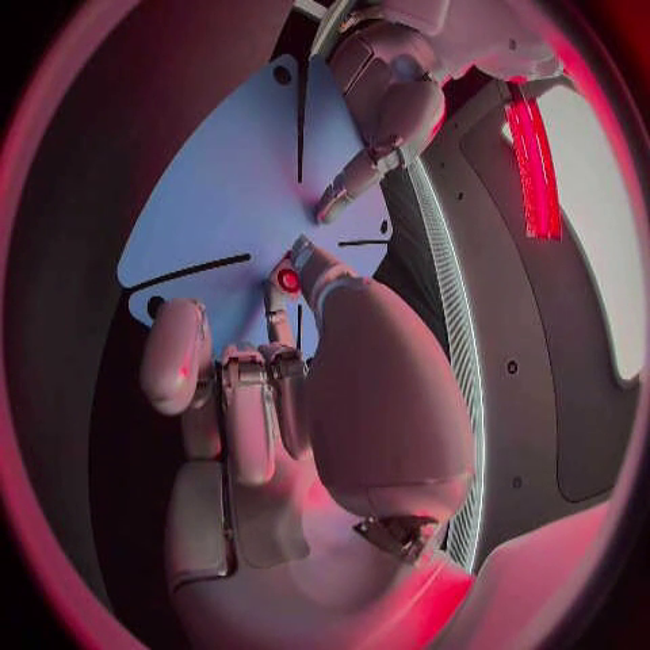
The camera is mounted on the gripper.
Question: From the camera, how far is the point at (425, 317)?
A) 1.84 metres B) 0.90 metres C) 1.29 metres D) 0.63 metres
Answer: C)

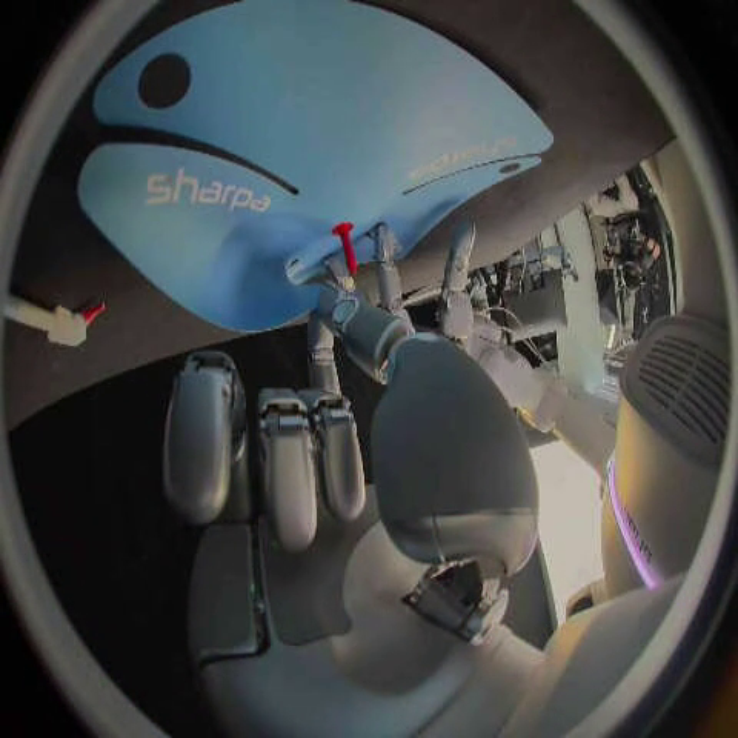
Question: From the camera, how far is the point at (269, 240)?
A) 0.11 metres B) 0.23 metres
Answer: A)

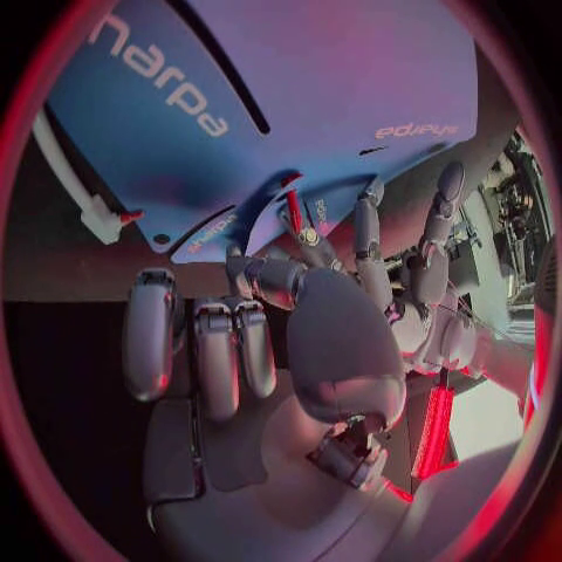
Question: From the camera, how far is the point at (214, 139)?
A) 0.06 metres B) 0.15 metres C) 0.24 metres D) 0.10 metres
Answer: A)

